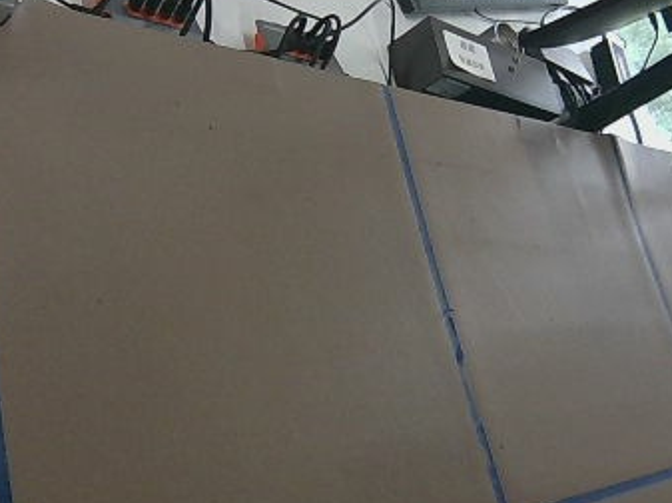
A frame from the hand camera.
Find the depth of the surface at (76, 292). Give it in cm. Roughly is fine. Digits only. 56
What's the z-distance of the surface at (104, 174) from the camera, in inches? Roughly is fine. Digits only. 24
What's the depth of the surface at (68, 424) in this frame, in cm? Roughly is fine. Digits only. 53
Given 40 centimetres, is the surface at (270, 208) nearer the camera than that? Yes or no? No
